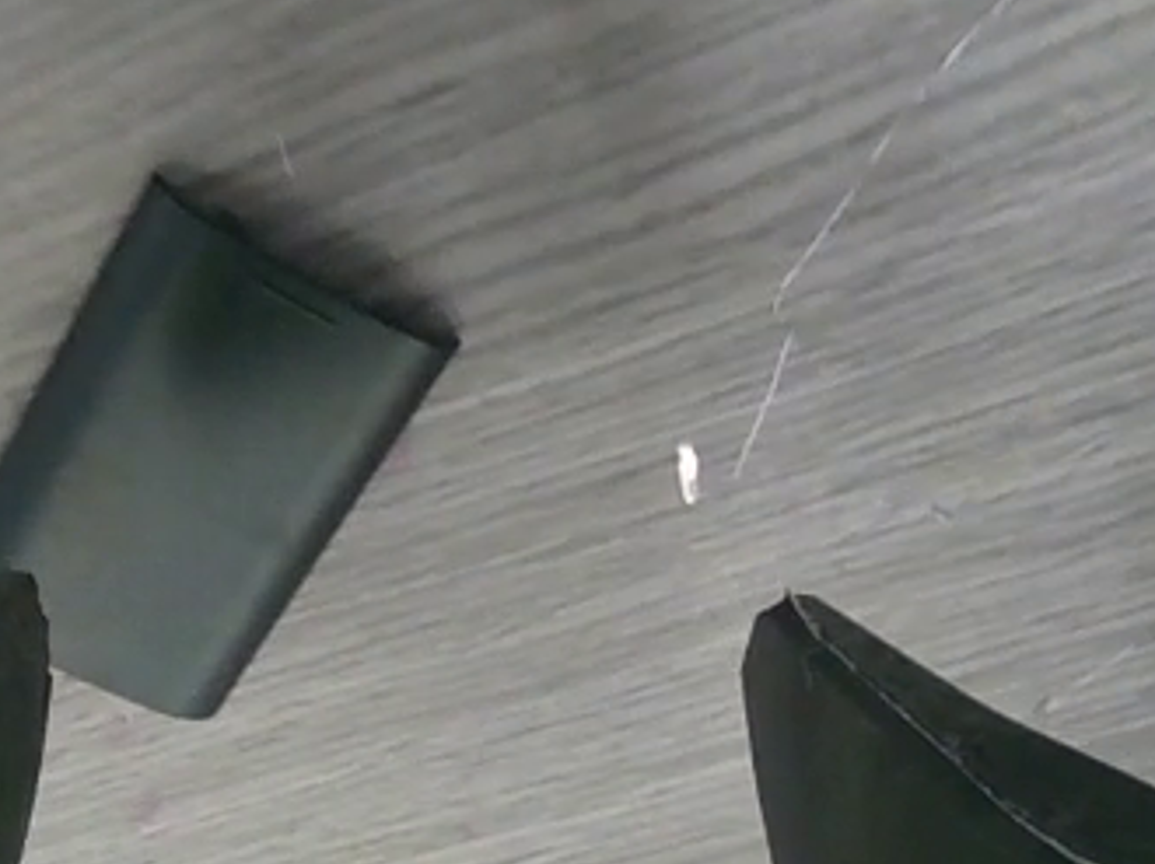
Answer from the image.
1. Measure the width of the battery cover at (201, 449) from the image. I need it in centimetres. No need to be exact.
4 centimetres
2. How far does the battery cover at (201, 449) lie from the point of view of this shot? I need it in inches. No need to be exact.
7 inches
